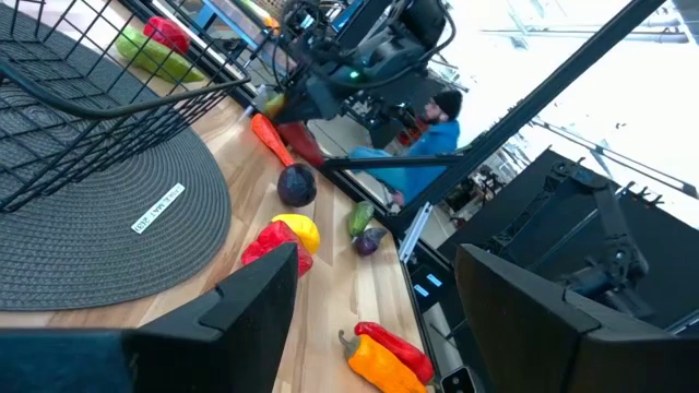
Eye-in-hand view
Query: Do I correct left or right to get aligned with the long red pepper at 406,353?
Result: right
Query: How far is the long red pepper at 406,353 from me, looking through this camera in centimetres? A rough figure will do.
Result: 41
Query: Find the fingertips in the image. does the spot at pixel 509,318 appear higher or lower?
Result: lower
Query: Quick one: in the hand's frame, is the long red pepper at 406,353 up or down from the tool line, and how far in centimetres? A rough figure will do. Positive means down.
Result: 25
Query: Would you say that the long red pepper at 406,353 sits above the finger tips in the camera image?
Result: no
